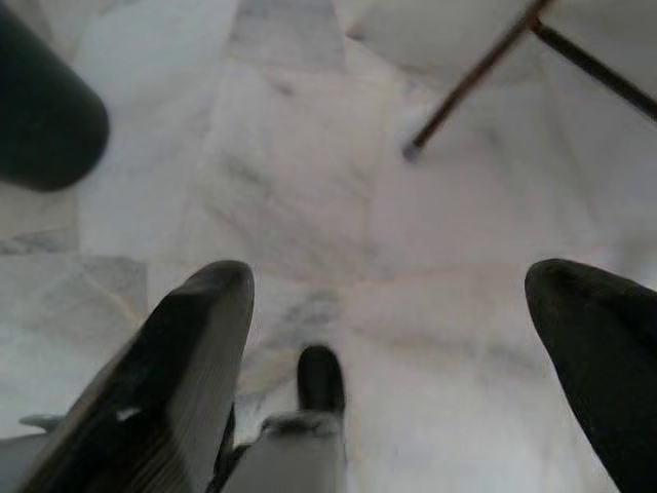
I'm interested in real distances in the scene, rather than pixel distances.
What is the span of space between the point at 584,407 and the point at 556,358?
1.1 cm

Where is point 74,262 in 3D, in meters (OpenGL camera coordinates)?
(-0.447, -0.036, -0.744)

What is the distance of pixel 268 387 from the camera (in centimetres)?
65.9

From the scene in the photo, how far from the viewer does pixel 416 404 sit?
63.9cm

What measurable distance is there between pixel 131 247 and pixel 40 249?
0.595 feet

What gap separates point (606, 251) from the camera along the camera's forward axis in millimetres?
661

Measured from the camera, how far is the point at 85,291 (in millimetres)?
729

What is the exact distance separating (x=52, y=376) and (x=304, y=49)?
721 mm

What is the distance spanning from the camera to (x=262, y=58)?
775mm

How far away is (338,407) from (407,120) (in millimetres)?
481

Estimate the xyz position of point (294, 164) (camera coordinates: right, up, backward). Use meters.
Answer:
(-0.055, 0.133, -0.723)

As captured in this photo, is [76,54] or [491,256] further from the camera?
[76,54]

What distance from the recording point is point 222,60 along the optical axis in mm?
792

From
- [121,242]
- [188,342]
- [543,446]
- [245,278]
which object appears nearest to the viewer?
[188,342]

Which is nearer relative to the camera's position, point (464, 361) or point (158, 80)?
point (464, 361)

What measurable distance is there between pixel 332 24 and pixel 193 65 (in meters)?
0.275

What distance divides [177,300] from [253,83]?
0.764m

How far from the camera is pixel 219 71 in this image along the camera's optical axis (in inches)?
31.02

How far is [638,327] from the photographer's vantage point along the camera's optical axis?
0.065 meters

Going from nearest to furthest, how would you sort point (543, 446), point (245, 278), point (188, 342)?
1. point (188, 342)
2. point (245, 278)
3. point (543, 446)

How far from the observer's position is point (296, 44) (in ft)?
2.526

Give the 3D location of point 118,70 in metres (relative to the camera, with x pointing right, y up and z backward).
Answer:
(-0.414, 0.344, -0.836)

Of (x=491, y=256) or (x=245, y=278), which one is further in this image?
(x=491, y=256)
